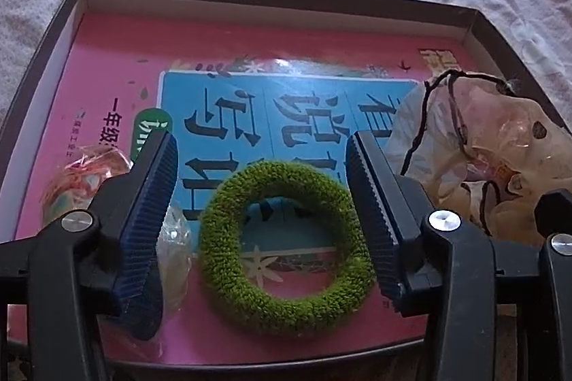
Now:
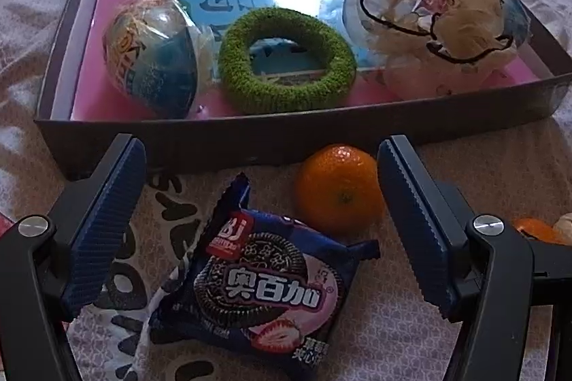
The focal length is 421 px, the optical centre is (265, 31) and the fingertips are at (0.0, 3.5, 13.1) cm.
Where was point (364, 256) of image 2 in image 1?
out of view
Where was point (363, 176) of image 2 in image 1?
out of view
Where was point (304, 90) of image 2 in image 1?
[308, 309]
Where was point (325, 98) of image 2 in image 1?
[335, 321]
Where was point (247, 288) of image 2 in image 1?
out of view
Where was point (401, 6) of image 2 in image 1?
[450, 174]
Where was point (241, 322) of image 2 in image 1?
out of view
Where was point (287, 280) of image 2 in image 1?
out of view
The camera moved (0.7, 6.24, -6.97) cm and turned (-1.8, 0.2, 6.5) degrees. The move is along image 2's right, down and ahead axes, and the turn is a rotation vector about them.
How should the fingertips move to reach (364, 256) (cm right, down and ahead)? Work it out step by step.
Match in image 1: out of view, so can't triangulate
Depth by eye ≈ 14.6 cm
Right of the camera ≈ 3.9 cm
Down from the camera ≈ 8.9 cm
Offset = (right, down, depth) − fingertips = (3.9, 8.9, 14.6) − (0.0, 3.5, 13.1) = (3.9, 5.4, 1.5) cm
Would the fingertips close on that exact spot? no
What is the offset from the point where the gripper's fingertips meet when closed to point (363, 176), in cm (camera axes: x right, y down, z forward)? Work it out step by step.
Match in image 1: out of view, so can't triangulate
Depth by eye ≈ 15.7 cm
Right of the camera ≈ 3.9 cm
Down from the camera ≈ 5.8 cm
Offset = (right, down, depth) − fingertips = (3.9, 5.8, 15.7) − (0.0, 3.5, 13.1) = (3.9, 2.3, 2.6) cm
Would the fingertips close on that exact spot? no
